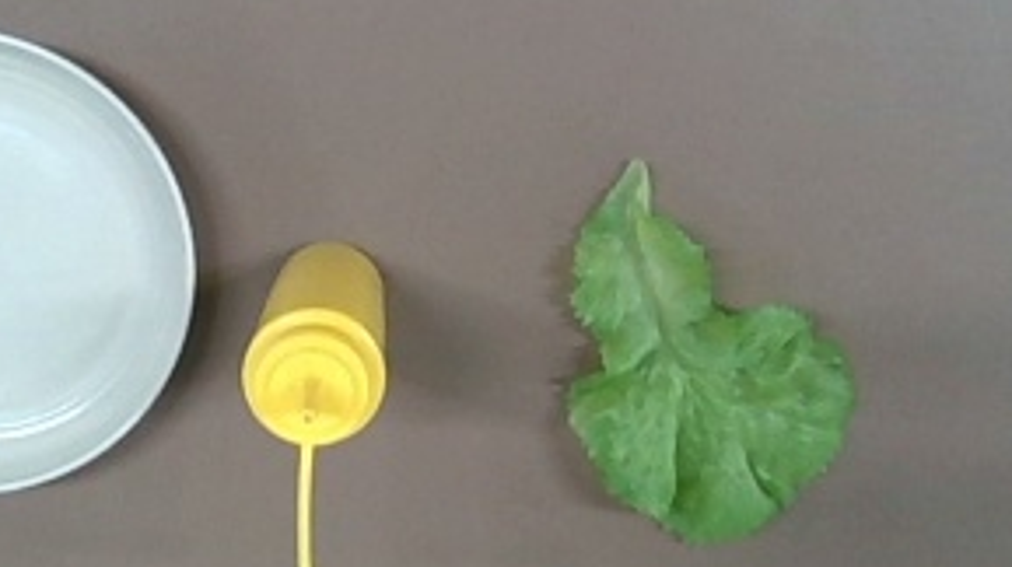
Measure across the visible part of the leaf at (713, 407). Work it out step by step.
Actual span ~ 13.9 cm
Endpoints: (575, 279), (800, 489)
Span in pixels = sqrt((800 - 575)**2 + (489 - 279)**2) = 308 px
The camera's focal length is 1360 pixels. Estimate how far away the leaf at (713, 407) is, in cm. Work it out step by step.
Distance = focal length * actual span / span in pixels = 1360 * 13.9 / 308 = 61.4 cm
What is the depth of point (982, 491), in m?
0.609
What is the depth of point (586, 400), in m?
0.586
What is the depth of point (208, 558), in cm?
61.0
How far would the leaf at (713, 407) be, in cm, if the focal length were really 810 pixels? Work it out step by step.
Distance = focal length * actual span / span in pixels = 810 * 13.9 / 308 = 36.6 cm
